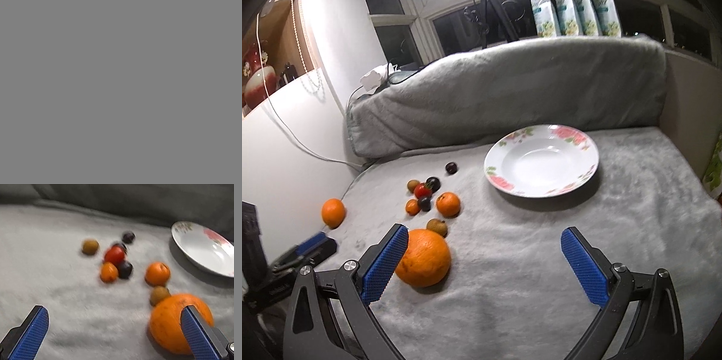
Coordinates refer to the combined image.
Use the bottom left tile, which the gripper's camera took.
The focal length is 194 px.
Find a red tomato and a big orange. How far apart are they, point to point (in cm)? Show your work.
Red tomato: at (114, 253), depth ≈ 28.7 cm
Big orange: at (173, 323), depth ≈ 18.2 cm
Offset in the image plane ≈ 9.4 cm
Depth offset = 28.7 - 18.2 = 10.5 cm
Distance = √(offset in the image plane² + depth offset²) = √(9.4² + 10.5²) = 14.1 cm
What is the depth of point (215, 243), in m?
0.42
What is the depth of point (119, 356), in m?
0.18
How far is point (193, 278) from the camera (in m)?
0.32
